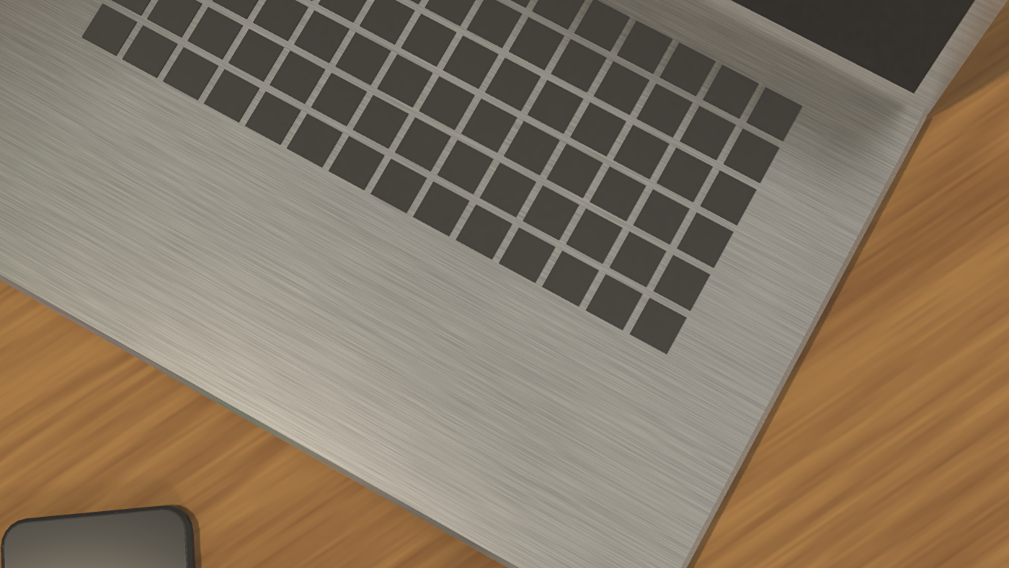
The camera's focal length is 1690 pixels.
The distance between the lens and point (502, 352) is 643 millimetres.
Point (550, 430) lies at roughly 637 millimetres from the camera.
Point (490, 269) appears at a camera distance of 649 millimetres.
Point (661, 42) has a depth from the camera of 662 millimetres.
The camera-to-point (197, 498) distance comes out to 649 millimetres.
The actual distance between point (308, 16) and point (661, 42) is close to 140 millimetres.
